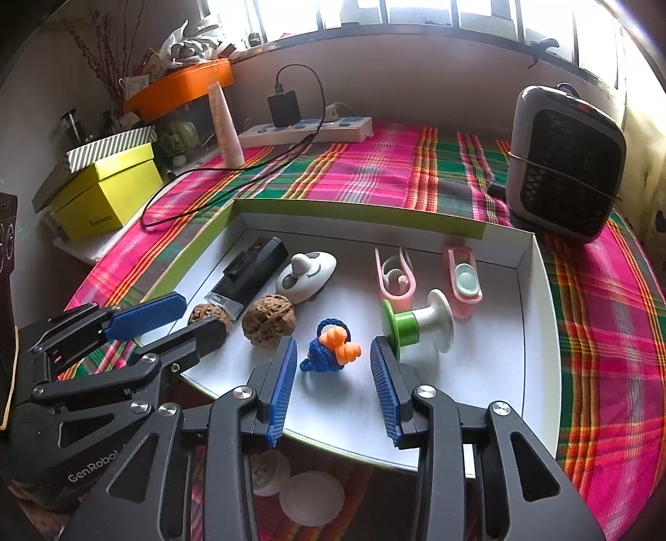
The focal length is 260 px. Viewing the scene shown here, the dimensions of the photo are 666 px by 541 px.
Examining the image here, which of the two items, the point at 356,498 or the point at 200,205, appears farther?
the point at 200,205

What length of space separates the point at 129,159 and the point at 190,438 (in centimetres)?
47.6

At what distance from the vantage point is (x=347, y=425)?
0.366 ft

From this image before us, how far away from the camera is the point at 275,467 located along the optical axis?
8.8 centimetres

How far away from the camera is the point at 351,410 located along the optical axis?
0.382 ft

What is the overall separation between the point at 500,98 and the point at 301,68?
414 mm

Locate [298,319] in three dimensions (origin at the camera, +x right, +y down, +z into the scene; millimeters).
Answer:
(-20, 25, 158)

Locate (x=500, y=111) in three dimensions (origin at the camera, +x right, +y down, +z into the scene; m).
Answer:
(0.330, -0.325, 0.332)

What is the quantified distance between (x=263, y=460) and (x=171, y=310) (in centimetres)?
10.5

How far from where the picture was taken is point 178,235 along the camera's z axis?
0.840 ft

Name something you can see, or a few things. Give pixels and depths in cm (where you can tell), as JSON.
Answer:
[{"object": "black USB stick", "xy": [250, 275], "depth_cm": 16.3}, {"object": "white knob", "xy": [303, 269], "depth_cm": 15.2}, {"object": "grey heater", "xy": [566, 157]}]

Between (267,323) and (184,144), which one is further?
(184,144)

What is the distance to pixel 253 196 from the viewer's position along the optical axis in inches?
10.87

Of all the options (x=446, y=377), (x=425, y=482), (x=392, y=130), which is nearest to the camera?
(x=425, y=482)

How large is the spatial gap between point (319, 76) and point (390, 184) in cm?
37.7

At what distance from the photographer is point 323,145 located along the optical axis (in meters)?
0.359

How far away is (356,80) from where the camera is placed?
1.322 feet

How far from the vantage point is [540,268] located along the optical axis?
11.6 centimetres
